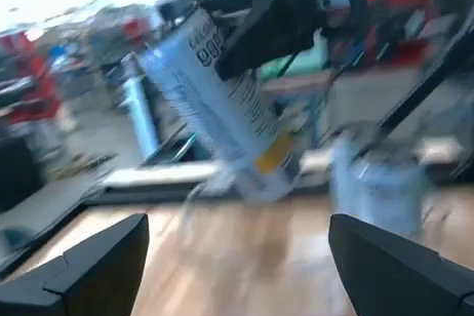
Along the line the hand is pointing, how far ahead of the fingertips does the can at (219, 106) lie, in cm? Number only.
14
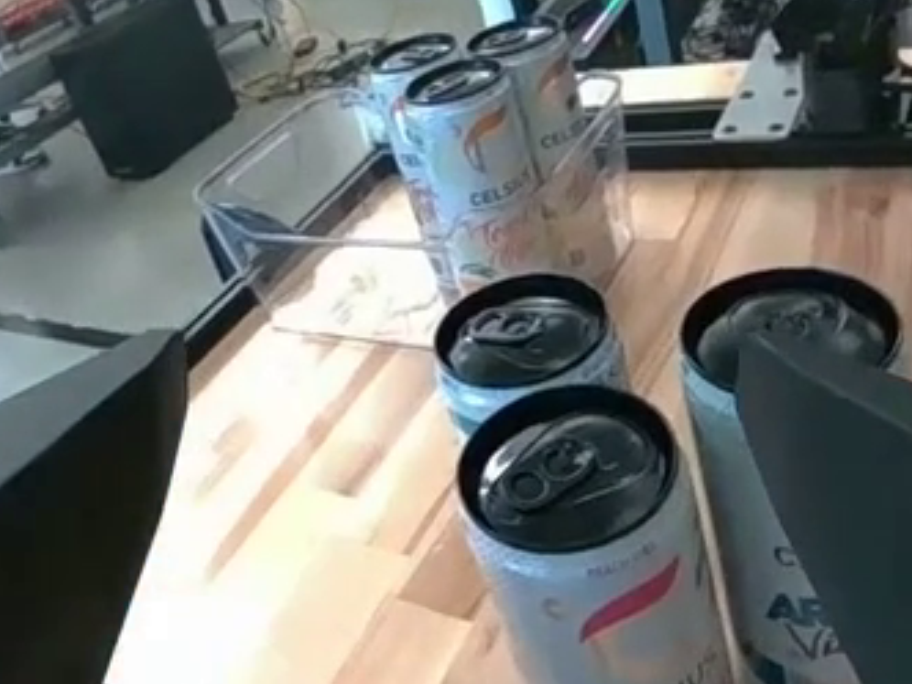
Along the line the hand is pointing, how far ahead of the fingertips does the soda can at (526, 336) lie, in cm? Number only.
14
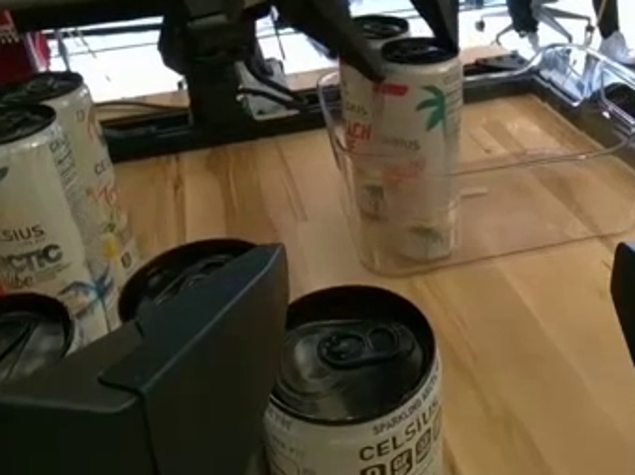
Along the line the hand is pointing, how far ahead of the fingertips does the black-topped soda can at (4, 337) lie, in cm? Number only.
6
